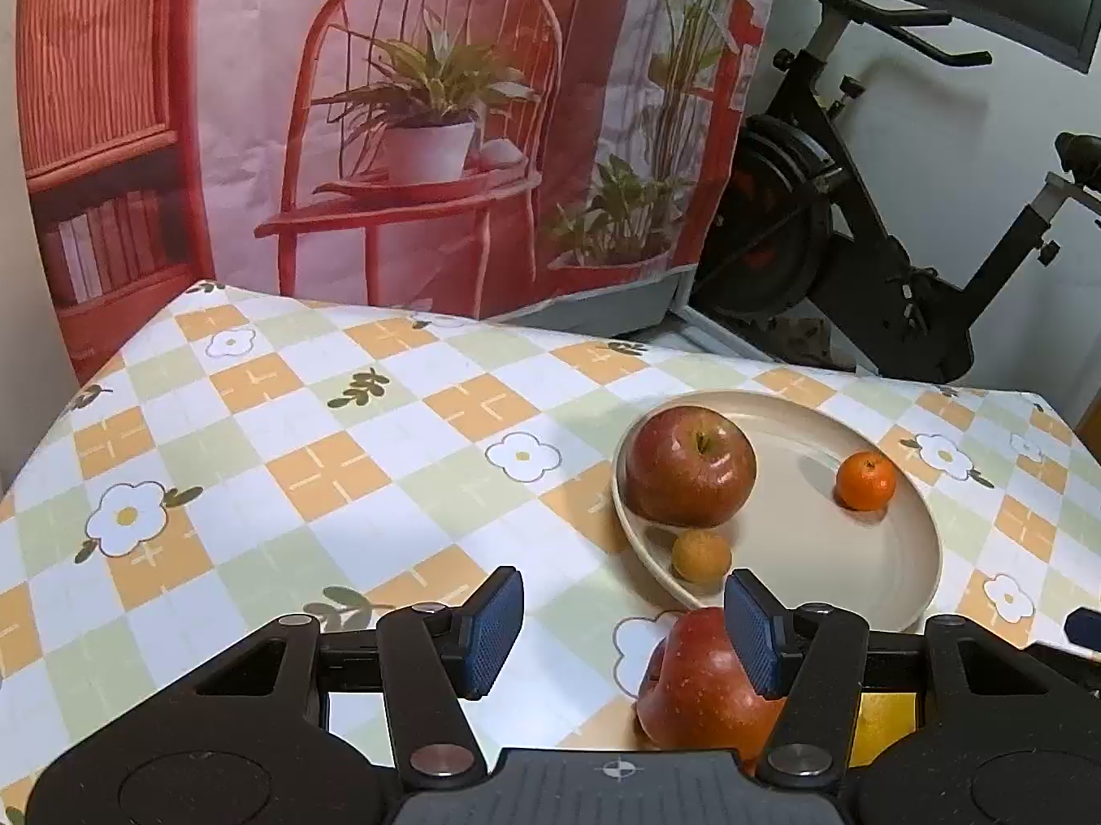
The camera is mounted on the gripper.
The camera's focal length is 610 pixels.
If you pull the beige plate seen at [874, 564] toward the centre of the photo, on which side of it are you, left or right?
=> left
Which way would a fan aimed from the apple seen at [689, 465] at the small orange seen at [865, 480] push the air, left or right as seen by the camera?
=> right
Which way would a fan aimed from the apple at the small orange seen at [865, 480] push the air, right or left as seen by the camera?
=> right
